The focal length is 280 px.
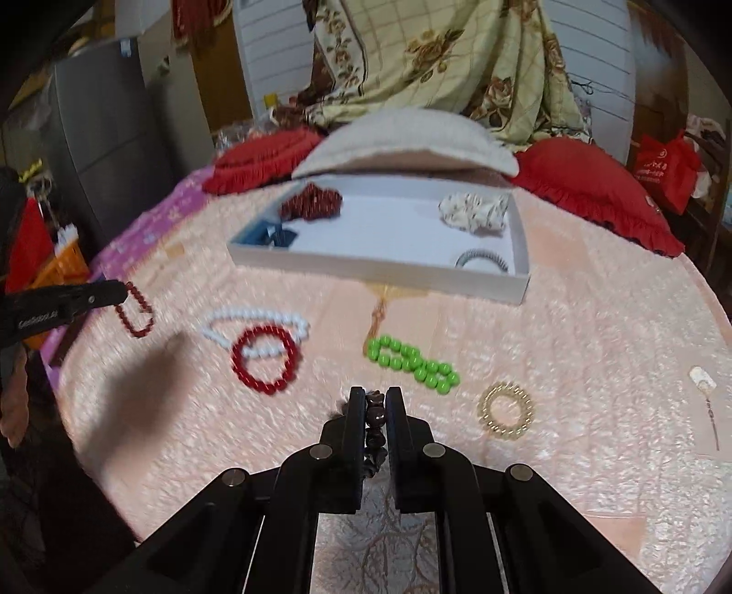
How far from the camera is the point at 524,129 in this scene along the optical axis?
69.5 centimetres

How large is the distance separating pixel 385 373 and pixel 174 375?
198 mm

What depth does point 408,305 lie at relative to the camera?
0.247 meters

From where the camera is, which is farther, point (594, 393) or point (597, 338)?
point (597, 338)

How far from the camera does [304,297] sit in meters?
0.269

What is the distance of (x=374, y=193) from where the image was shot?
1.338 ft

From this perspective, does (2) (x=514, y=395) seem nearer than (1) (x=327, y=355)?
Yes

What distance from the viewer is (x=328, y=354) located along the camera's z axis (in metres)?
0.221

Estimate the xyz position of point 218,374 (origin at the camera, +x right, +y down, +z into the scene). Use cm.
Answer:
(-12.9, 4.4, 21.7)

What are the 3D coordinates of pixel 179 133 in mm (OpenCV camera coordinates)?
(-1192, -1206, 1165)

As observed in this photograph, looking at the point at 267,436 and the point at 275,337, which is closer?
the point at 267,436

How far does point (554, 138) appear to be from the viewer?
430mm

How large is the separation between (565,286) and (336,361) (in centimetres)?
24.3

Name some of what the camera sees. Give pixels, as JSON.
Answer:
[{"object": "white bead strand", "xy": [258, 315]}, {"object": "green bead bracelet", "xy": [411, 359]}, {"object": "gold ring-shaped bracelet", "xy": [505, 411]}, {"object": "dark brown bead bracelet", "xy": [375, 430]}, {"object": "red bead bracelet", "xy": [265, 360]}, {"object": "grey coiled ring", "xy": [481, 260]}]

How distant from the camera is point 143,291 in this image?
0.330m

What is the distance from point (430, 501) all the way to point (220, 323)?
0.855 feet

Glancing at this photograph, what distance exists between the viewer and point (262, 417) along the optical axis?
187 mm

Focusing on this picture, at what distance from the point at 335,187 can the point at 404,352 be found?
0.335m
